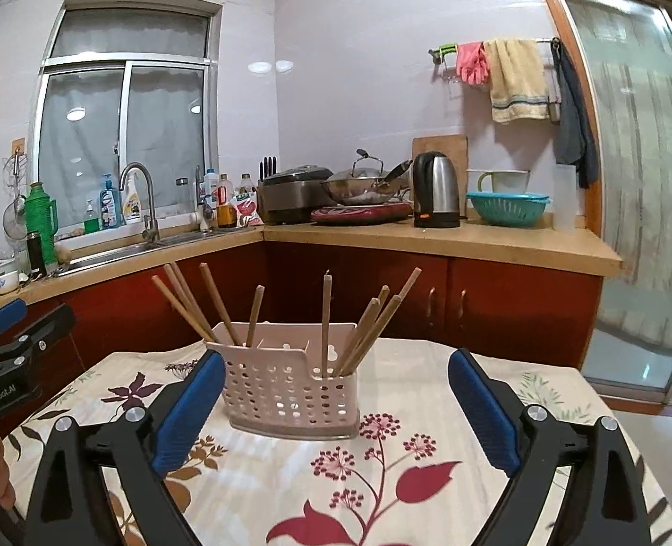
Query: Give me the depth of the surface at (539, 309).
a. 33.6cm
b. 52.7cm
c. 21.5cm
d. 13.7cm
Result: b
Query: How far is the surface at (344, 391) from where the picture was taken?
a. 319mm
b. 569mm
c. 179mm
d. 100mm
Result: a
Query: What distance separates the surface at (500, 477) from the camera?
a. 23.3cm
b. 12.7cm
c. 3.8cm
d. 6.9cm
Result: a
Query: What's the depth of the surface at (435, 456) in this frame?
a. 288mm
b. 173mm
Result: a
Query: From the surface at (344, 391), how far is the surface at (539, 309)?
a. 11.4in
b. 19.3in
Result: b
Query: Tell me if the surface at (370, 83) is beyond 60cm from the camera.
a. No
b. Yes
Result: b
